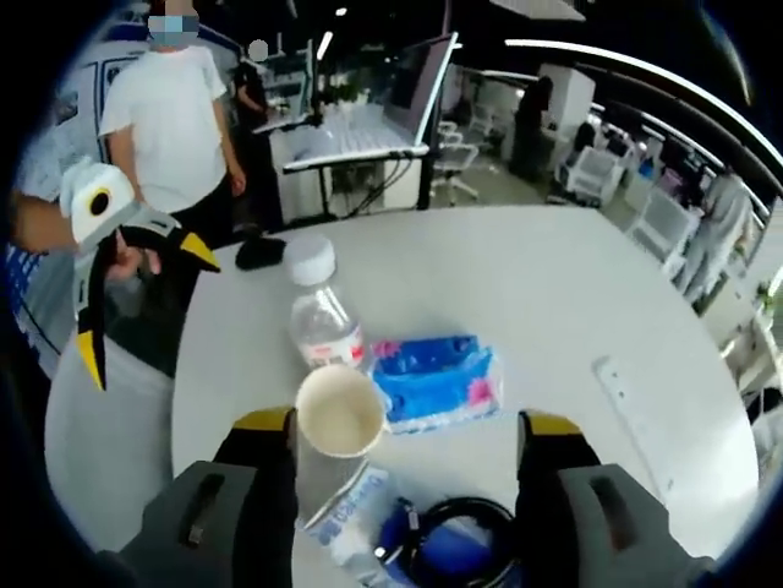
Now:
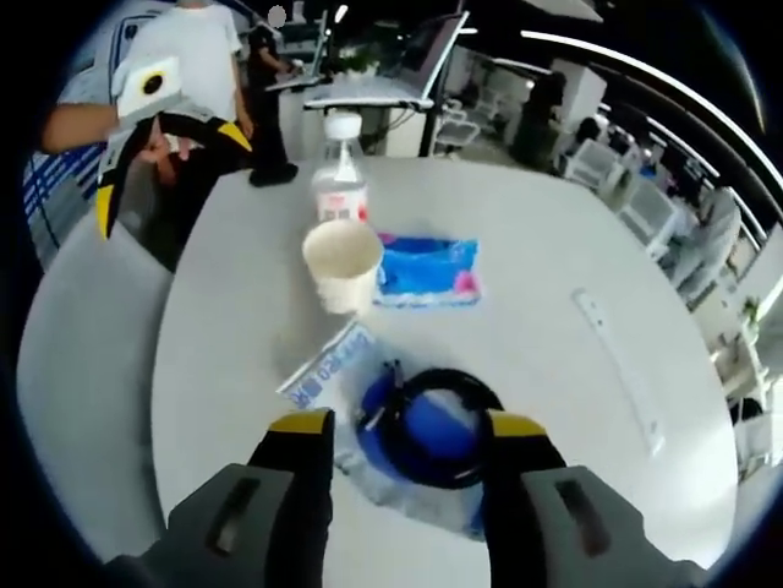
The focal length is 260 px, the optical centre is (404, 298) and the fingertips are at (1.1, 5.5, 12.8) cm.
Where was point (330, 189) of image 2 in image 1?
[315, 340]
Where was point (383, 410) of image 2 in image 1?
[401, 548]
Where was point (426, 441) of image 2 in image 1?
[444, 564]
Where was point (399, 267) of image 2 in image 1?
[406, 390]
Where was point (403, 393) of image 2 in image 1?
[419, 533]
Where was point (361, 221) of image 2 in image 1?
[356, 360]
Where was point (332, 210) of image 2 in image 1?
[320, 358]
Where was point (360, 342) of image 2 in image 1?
[372, 483]
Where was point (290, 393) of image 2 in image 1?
[312, 533]
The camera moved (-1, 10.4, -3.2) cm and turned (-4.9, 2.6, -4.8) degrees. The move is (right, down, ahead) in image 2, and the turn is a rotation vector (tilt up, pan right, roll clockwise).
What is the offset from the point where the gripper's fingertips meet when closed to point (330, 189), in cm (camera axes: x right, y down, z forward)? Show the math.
Same point in image 1: (315, 340)
Lens distortion: too large to triangulate
Depth by eye: about 20.5 cm
Right of the camera: about -6.4 cm
Down from the camera: about -9.5 cm
From the fingertips = (right, down, depth) - fingertips = (-6.4, -9.5, 20.5) - (1.1, 5.5, 12.8) = (-7.5, -15.0, 7.7) cm
Between the fingers? no
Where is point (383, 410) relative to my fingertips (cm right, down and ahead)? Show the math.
Same point in image 1: (401, 548)
Lens distortion: too large to triangulate
Depth by eye: about 18.3 cm
Right of the camera: about -1.6 cm
Down from the camera: about 8.5 cm
From the fingertips = (right, down, depth) - fingertips = (-1.6, 8.5, 18.3) - (1.1, 5.5, 12.8) = (-2.7, 3.0, 5.5) cm
Between the fingers? no
